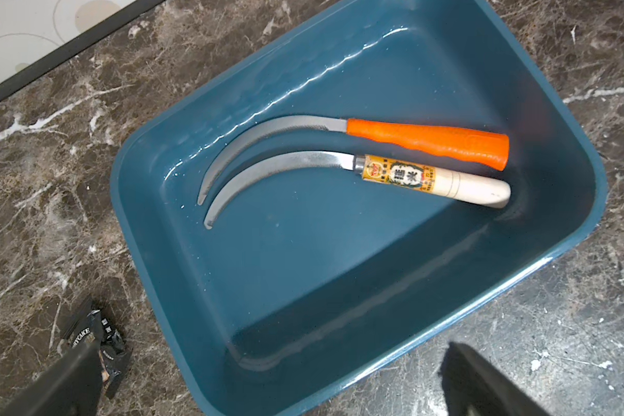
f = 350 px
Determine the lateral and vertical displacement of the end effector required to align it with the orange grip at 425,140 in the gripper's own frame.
In the gripper frame, pointing the fingers straight at the orange grip at 425,140 calls for a shift of 5.6 inches right and 1.6 inches down.
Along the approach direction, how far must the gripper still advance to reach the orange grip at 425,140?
About 9.3 inches, forward only.
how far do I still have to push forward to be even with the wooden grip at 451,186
8.0 inches along the approach axis.
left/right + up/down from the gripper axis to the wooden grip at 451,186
To center the wooden grip at 451,186 on the tool axis, the gripper moves 6.2 inches right and 2.6 inches down.
